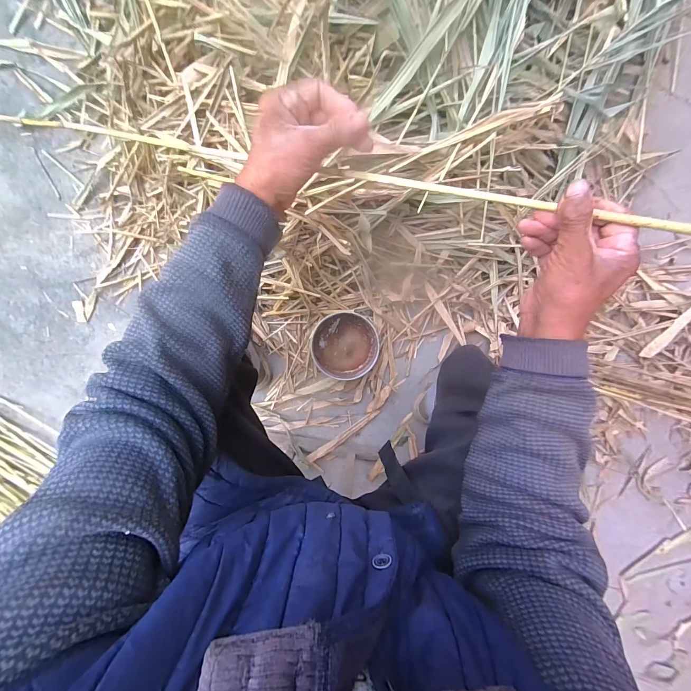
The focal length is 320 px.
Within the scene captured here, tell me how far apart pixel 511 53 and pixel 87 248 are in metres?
0.968

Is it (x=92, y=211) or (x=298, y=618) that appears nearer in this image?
(x=298, y=618)

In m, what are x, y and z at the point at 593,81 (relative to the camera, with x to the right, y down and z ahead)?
(0.447, -0.477, 0.578)

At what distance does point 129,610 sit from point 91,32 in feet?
3.507

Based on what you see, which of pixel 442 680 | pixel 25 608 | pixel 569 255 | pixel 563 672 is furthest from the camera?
pixel 569 255

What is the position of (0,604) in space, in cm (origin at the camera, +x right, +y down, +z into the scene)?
(-15.7, 11.8, 14.6)

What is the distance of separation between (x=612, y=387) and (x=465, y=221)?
0.445 meters

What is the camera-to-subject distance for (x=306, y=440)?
84.7cm

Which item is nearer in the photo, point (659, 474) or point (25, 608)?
point (25, 608)

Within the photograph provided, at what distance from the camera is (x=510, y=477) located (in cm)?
30.5

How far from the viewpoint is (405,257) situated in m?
0.737

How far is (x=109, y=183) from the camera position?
29.96 inches

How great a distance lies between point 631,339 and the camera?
0.777 meters

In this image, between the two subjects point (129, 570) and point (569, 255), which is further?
point (569, 255)

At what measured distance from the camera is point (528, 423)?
0.295 metres

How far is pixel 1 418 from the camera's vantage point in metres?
0.834

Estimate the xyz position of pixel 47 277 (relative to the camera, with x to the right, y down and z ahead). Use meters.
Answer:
(-0.740, -0.170, 0.797)

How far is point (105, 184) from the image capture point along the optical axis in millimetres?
768

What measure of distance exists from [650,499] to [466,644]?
96.2 cm

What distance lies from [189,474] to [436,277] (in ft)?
2.137

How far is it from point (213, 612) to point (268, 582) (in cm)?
3.9

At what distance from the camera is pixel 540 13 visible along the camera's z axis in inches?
22.45

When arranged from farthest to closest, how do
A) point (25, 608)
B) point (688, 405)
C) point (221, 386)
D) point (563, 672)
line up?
point (688, 405), point (221, 386), point (563, 672), point (25, 608)
